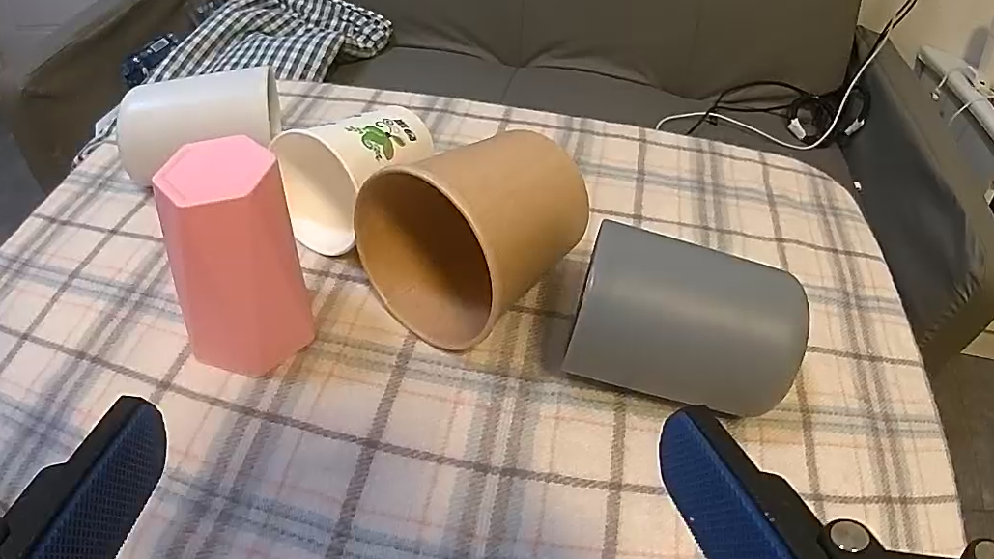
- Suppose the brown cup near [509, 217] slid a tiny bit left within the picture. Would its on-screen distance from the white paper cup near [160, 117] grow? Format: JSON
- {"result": "no"}
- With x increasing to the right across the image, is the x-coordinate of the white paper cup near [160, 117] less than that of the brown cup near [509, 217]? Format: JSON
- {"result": "yes"}
